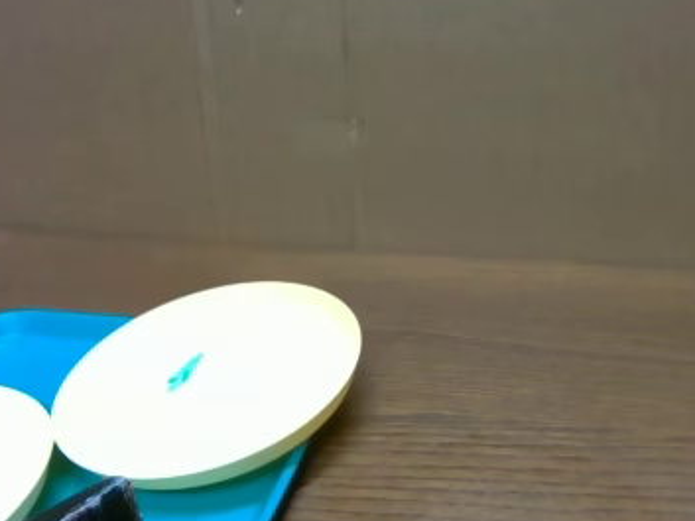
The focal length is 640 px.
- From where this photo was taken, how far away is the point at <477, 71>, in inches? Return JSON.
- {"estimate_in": 22.0}
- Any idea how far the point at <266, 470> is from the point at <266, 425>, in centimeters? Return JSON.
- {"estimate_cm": 3.4}
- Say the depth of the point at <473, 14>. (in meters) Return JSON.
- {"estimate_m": 0.543}
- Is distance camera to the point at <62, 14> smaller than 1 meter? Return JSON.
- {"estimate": true}
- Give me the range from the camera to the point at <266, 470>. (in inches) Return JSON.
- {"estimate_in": 14.2}
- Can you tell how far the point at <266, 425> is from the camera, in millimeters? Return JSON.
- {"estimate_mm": 390}
